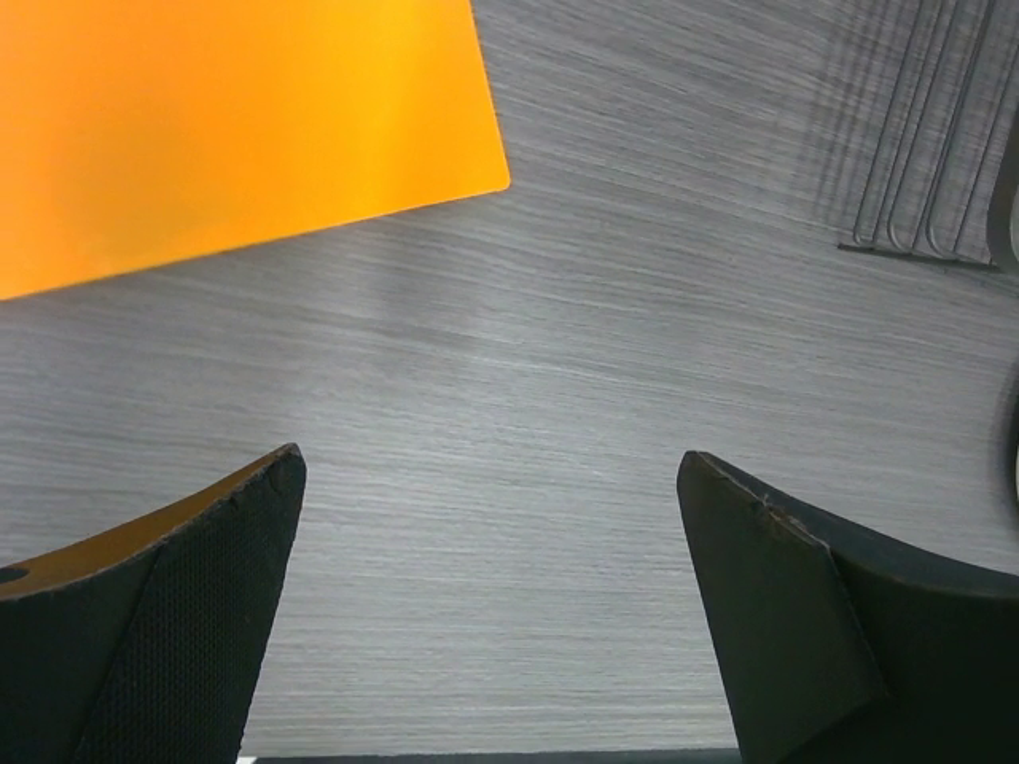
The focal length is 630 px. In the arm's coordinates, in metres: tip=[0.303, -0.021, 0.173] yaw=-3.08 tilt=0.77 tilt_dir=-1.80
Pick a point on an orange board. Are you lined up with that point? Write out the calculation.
Orange board: at (185, 128)
Where the gripper would land if lowered straight down: (410, 375)
Gap right in the image ≈ -0.091 m
Gap up in the image ≈ 0.107 m
Image right, in the arm's axes = (cos(yaw), sin(yaw)) = (cos(-3.08), sin(-3.08)) = (-0.998, -0.062)
Image up, in the arm's axes = (-sin(yaw), cos(yaw)) = (0.062, -0.998)
Move = gap right × image right + gap up × image up = -0.091 × (-0.998, -0.062) + 0.107 × (0.062, -0.998) = (0.097, -0.101) m
Target = tip + move = (0.303, -0.021) + (0.097, -0.101) = (0.400, -0.122) m
Length of the move = √(0.097² + (-0.101)²) = 0.140 m
Lined up (within 0.02 m)? 0.140 ≥ 0.02, so no
